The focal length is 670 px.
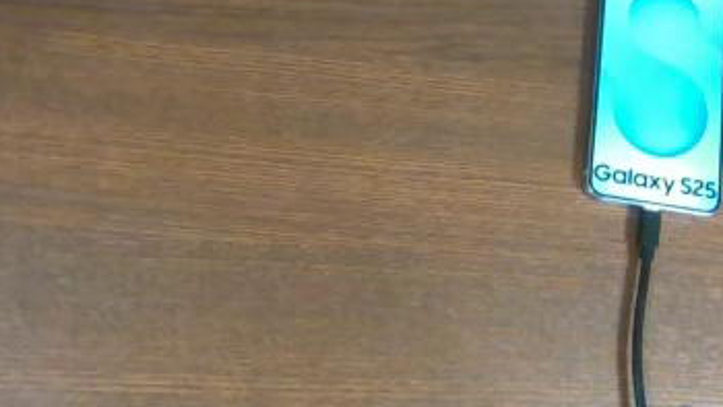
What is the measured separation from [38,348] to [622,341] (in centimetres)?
27.0

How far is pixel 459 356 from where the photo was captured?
313 mm

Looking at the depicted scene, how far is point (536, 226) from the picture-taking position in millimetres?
329

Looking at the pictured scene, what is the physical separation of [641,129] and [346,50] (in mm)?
154

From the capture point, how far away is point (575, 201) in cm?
33.4

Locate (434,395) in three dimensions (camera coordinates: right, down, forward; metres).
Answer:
(0.034, 0.089, 0.308)

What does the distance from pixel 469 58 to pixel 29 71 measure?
0.699ft

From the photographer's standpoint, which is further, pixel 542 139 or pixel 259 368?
pixel 542 139

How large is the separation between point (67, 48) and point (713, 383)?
35.2 centimetres

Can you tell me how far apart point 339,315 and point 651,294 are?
0.155 metres

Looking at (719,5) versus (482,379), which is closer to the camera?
(482,379)

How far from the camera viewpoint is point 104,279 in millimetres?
301

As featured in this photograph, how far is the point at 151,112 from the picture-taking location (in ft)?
1.045

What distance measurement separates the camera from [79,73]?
31.9cm

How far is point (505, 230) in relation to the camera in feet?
1.072

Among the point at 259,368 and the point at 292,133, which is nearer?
the point at 259,368

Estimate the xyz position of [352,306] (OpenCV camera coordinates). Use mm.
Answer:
(-4, 48, 311)

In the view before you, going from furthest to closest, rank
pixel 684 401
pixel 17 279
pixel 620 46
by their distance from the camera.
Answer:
pixel 620 46 → pixel 684 401 → pixel 17 279

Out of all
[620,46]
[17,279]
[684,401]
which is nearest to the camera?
[17,279]

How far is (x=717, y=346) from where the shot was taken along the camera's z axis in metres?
0.327

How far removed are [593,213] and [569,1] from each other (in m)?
0.114

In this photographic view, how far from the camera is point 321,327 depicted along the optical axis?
0.308 m

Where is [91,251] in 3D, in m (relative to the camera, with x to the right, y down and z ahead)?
(-0.122, 0.022, 0.303)
